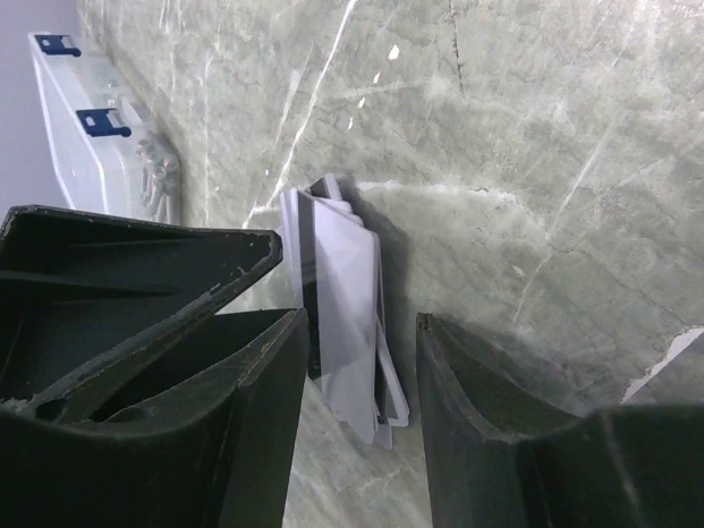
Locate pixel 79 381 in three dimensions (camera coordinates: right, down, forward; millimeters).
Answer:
(-72, 31, 134)

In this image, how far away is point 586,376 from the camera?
0.362 ft

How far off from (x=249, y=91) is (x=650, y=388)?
0.604 feet

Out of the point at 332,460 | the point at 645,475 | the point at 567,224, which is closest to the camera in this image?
the point at 645,475

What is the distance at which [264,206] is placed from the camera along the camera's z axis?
0.226m

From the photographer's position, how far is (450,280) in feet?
0.457

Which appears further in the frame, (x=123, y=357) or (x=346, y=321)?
(x=346, y=321)

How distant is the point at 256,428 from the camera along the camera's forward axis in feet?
0.285

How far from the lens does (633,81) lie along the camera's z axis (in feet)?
0.287

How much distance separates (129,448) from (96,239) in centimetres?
13.8

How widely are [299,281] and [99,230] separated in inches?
2.70

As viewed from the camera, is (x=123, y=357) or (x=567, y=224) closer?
(x=567, y=224)

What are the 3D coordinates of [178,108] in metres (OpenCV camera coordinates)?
(-0.100, -0.090, 0.287)

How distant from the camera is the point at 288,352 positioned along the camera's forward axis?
0.391 feet

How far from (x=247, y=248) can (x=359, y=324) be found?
45 mm

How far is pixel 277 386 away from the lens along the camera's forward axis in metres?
0.104

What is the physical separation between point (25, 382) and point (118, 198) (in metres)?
0.176

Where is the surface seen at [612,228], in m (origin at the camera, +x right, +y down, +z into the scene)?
(0.053, -0.007, 0.097)

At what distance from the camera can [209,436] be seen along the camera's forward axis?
0.066 m

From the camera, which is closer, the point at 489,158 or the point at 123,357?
the point at 489,158

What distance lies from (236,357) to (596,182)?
8.3 cm

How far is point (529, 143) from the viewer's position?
0.355 ft

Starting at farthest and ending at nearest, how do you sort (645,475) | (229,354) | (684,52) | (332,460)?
(332,460)
(229,354)
(684,52)
(645,475)
